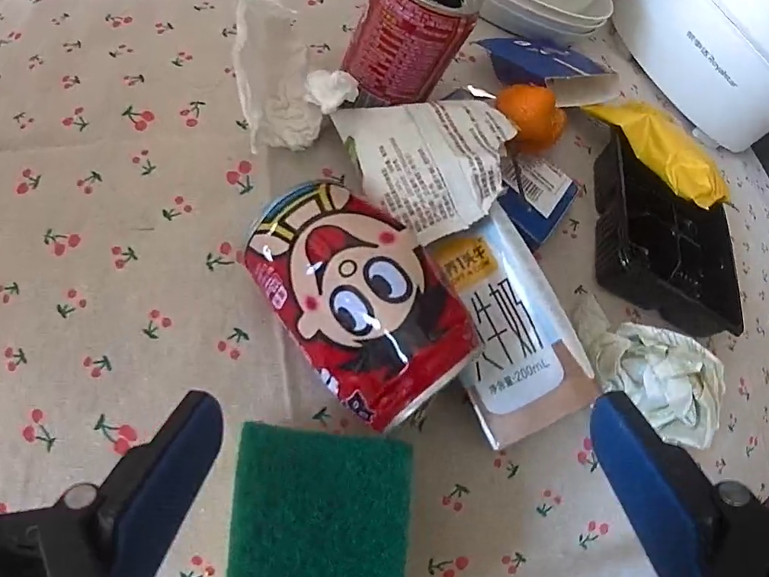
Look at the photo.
<question>Edge to edge, how wide is the red cartoon can @ column 361, row 302 (centimetres)?</question>
<answer>5.3 centimetres</answer>
<question>How far from the crumpled paper wad @ column 662, row 372 is the milk carton @ column 506, row 337 (centimetres)?</question>
<answer>7.0 centimetres</answer>
<question>Please identify which of the milk carton @ column 506, row 337 and the green sponge @ column 315, row 543 is nearest the camera.</question>
<answer>the green sponge</answer>
<question>I need the actual distance from the green sponge @ column 315, row 543 to the red cartoon can @ column 361, row 302, not the on-screen one. In centimetres, please.</question>
<answer>8.1 centimetres</answer>
<question>Between the red cartoon can @ column 361, row 302 and the crumpled paper wad @ column 662, row 372, which is at greater depth?</question>
<answer>the crumpled paper wad</answer>
